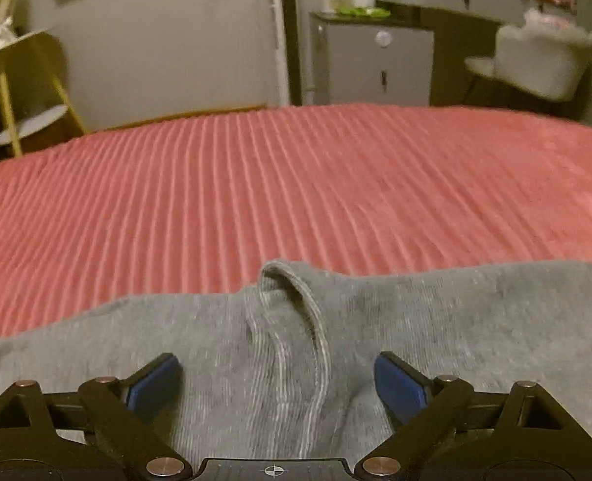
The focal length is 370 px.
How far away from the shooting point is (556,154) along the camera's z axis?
1.141 ft

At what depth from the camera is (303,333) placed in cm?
15.1

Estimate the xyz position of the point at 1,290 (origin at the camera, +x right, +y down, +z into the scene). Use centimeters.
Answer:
(-22.6, 3.3, 20.9)

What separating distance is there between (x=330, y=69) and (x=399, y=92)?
10.83 inches

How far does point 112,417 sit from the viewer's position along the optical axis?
7.1 cm

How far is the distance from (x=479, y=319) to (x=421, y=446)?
0.10 meters

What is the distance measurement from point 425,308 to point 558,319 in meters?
0.07

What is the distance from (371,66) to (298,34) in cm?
32.3

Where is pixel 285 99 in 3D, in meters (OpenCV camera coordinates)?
(-0.038, -0.580, 1.415)

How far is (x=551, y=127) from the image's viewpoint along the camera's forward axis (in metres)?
0.42

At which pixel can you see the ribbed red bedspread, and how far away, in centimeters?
[271, 183], 28.4 centimeters

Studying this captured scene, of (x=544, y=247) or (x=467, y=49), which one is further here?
(x=467, y=49)

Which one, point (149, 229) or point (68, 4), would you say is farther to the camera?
point (68, 4)

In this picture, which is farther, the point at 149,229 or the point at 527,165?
the point at 527,165

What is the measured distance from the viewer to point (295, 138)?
0.35 metres

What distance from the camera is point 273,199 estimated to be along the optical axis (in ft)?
0.87

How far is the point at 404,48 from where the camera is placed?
113.6cm

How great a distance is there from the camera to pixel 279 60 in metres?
1.31
